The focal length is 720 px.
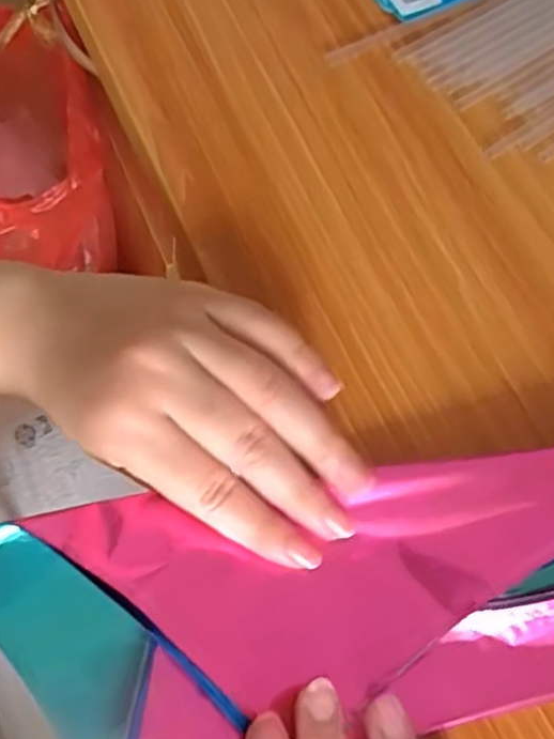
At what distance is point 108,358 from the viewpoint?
0.806 feet

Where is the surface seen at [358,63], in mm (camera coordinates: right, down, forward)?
(38, -145, 353)

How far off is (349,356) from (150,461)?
3.85 inches

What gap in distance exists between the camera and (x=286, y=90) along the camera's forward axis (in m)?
0.340

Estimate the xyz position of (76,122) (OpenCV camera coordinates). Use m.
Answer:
(-0.143, -0.174, 0.505)

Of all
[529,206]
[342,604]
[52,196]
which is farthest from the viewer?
[52,196]

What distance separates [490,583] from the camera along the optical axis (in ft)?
0.836

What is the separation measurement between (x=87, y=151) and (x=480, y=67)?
0.278 metres

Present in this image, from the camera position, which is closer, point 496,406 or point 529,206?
point 496,406

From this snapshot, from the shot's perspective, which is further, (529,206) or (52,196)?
(52,196)

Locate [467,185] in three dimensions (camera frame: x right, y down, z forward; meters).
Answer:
(0.084, -0.082, 0.333)

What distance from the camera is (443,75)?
35.5 centimetres

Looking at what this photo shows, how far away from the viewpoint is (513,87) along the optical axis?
35.7 centimetres

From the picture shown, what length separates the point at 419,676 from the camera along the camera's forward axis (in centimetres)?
24.7

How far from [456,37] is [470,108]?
1.57 inches

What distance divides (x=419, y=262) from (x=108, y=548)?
0.572 ft

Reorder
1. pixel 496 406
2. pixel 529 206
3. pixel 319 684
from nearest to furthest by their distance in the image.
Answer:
pixel 319 684, pixel 496 406, pixel 529 206

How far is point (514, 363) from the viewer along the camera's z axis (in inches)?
11.99

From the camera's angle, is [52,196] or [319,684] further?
[52,196]

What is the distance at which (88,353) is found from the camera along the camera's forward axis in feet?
0.830

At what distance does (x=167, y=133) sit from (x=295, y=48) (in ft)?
0.259

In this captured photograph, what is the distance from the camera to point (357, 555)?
26.0 cm

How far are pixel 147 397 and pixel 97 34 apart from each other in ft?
0.671
